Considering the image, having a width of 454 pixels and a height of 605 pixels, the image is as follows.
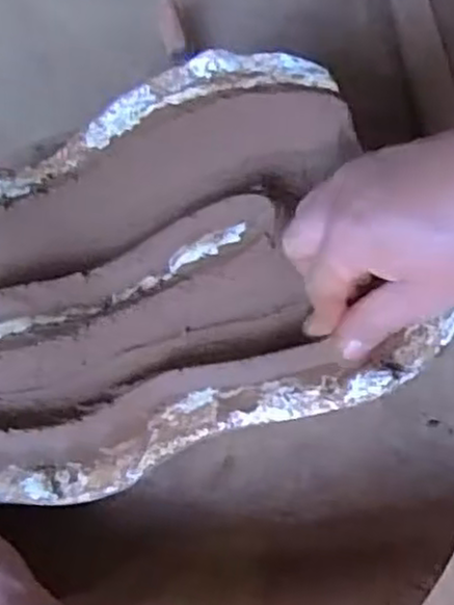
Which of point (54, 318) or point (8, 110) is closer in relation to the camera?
point (54, 318)

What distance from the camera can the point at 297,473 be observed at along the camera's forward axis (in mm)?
430

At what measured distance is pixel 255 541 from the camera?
1.371ft

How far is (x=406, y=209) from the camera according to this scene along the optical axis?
340mm

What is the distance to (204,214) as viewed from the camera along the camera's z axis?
1.463 ft

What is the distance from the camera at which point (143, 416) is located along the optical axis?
0.41 meters

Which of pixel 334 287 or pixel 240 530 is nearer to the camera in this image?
pixel 334 287

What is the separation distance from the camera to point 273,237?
43.3 centimetres

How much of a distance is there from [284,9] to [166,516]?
0.75 meters

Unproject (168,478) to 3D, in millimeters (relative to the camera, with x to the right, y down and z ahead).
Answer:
(-33, 100, 431)

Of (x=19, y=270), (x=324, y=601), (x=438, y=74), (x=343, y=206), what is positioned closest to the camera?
(x=343, y=206)

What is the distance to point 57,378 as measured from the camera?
1.382 ft

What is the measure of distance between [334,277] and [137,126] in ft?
0.58

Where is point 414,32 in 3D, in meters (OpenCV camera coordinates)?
(0.223, -0.322, 0.932)

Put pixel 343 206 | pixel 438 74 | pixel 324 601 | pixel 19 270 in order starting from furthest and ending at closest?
pixel 438 74 > pixel 19 270 > pixel 324 601 > pixel 343 206

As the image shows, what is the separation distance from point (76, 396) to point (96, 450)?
1.46 inches

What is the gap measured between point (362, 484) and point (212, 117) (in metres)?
0.23

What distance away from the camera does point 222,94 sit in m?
0.47

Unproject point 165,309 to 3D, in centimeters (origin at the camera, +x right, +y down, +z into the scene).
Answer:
(-3.5, 0.4, 43.4)

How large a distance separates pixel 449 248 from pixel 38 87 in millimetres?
739

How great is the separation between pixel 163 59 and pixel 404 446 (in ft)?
2.00

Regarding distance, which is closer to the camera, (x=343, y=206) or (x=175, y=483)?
(x=343, y=206)

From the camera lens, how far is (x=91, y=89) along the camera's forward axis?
0.96 metres
